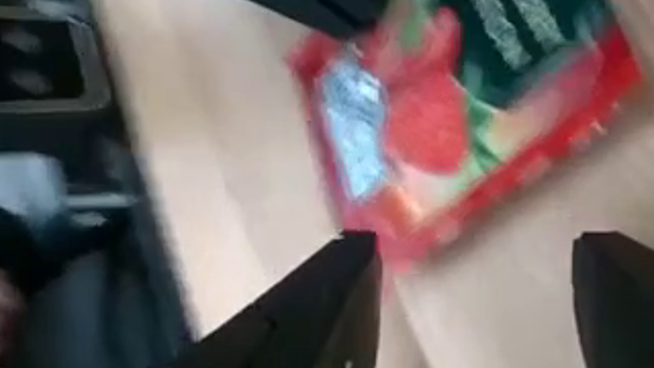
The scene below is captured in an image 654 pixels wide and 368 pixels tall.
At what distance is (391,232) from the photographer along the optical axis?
132mm

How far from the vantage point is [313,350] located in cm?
6.8

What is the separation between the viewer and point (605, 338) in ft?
0.293

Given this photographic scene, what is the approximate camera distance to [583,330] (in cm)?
9.9

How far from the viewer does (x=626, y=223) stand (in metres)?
0.103

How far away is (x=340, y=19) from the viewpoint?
0.126m

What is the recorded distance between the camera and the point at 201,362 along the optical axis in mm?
66

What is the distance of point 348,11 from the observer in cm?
12.5
